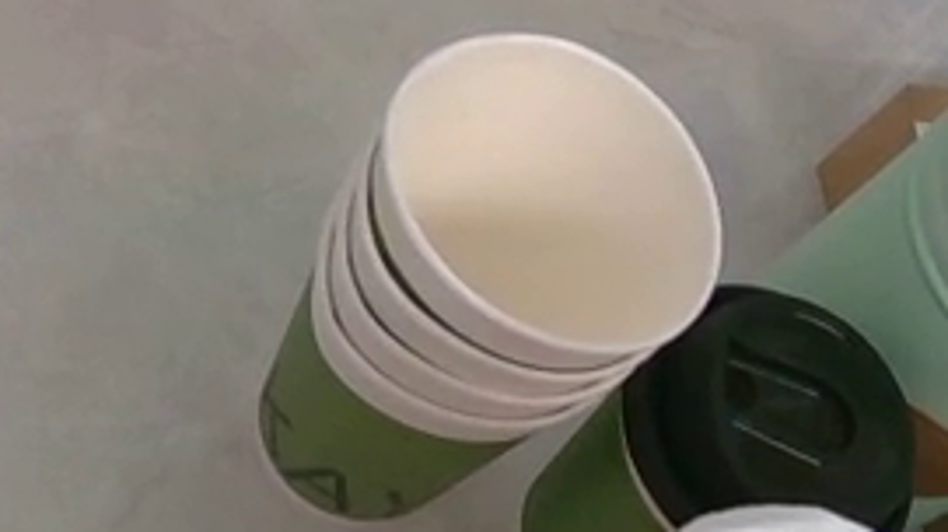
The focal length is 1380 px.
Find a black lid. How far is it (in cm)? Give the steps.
Location: (767, 411)
Endpoints: (623, 399), (906, 418)
Span in the image = √((906 − 623)² + (418 − 399)²) = 284 px
Real span ≈ 8.1 cm
Depth = focal length × real span / span in the image = 1380 × 8.1 / 284 = 39.4 cm
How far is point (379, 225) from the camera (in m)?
0.318
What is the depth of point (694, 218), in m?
0.339
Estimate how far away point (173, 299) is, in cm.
45.7
